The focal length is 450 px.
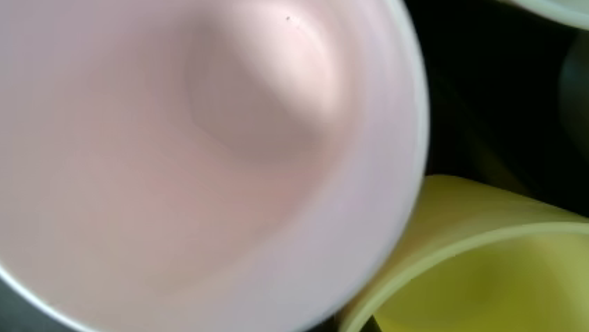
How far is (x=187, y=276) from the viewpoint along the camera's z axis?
3.78 inches

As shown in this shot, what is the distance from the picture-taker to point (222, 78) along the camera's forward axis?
139 millimetres

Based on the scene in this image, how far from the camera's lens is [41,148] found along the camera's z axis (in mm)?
98

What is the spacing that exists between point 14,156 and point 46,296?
30 millimetres

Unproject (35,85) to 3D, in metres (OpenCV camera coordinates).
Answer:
(-0.055, -0.017, 0.098)

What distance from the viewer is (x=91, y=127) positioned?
0.359 feet

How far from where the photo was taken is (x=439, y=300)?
0.158m

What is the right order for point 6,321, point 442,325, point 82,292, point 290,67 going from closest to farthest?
point 82,292 → point 290,67 → point 442,325 → point 6,321

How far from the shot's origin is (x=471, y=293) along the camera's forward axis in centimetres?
15.6

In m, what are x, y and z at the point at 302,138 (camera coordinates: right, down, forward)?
(0.003, -0.008, 0.143)

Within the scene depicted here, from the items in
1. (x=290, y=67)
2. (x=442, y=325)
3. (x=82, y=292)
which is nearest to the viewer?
(x=82, y=292)

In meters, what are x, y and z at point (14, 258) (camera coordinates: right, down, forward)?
(-0.052, 0.017, 0.084)

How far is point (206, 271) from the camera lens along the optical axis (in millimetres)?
99

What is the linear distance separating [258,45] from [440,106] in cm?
6.2

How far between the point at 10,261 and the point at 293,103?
0.085 metres

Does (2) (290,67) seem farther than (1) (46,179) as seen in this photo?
Yes

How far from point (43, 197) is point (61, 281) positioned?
0.020 m

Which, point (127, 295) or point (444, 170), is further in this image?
point (444, 170)

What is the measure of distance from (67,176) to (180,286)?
1.39 inches

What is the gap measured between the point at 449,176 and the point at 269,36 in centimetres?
7.5

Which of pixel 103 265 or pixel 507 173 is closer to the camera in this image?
pixel 103 265

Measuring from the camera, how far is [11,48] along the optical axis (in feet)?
0.303

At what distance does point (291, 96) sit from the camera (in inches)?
5.50
